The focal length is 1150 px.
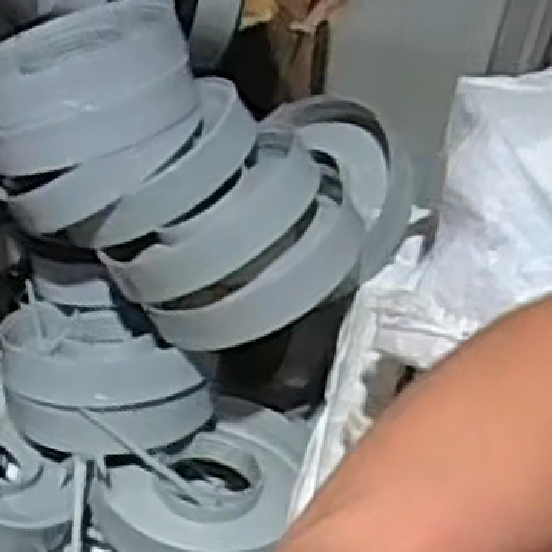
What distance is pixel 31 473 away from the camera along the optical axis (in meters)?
0.809

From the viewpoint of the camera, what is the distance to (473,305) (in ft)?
1.991

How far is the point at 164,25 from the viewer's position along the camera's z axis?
82.4 cm

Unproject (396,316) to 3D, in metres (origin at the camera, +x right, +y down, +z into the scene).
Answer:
(0.063, 0.022, 0.629)

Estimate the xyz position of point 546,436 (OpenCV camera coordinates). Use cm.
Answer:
(7.9, 4.8, 35.3)

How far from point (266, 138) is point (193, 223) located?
4.62 inches

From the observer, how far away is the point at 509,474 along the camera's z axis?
0.346 metres

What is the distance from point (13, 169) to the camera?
30.16 inches

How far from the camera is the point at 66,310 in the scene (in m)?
0.866

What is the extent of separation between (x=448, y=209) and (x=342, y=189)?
0.177m

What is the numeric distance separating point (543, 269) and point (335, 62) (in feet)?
1.254

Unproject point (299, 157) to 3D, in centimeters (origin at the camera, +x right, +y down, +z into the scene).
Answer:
(1.6, -8.4, 82.1)

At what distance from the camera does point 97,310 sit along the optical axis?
33.55 inches

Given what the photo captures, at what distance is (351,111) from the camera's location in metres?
0.867

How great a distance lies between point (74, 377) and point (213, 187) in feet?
0.549

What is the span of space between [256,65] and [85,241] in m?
0.222

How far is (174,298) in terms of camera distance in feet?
2.391
